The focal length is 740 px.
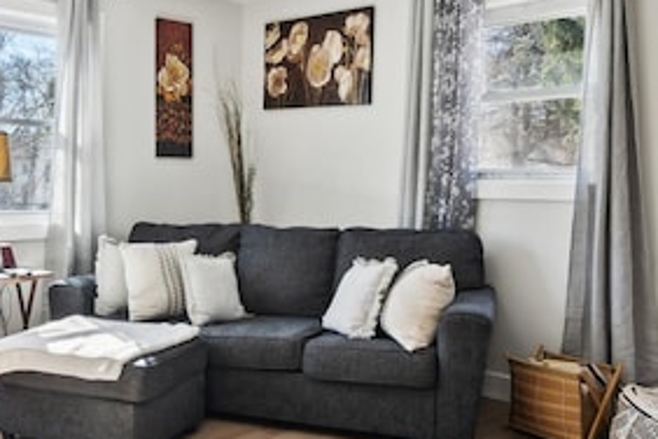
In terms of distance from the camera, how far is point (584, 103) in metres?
3.77

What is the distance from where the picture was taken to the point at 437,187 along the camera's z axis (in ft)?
14.0

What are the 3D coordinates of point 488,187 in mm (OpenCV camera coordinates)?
(854, -184, 4199)

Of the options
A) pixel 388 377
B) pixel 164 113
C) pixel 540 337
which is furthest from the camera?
pixel 164 113

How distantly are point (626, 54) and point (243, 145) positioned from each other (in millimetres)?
2666

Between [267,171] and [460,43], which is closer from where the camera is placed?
[460,43]

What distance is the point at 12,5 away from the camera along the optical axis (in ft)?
13.2

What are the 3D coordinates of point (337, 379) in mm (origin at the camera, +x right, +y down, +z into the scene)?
(21, 723, 3469)

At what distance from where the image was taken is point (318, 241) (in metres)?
4.23

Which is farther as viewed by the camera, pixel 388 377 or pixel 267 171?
pixel 267 171

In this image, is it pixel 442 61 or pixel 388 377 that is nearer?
pixel 388 377

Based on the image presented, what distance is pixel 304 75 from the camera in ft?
16.5

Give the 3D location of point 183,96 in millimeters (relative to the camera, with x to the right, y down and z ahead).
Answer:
(-1030, -863, 5038)

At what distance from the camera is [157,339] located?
3.25 meters

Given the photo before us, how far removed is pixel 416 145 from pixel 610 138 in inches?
41.9

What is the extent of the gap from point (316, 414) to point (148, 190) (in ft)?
6.79

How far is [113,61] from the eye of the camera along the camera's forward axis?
4.58 metres

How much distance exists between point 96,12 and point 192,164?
1.28 m

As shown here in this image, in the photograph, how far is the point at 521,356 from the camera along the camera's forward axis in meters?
4.15

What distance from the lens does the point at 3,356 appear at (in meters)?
3.10

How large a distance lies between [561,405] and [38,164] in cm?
308

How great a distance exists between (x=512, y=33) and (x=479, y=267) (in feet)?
4.25

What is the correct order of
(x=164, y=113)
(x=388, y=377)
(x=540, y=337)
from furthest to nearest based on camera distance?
(x=164, y=113) > (x=540, y=337) > (x=388, y=377)
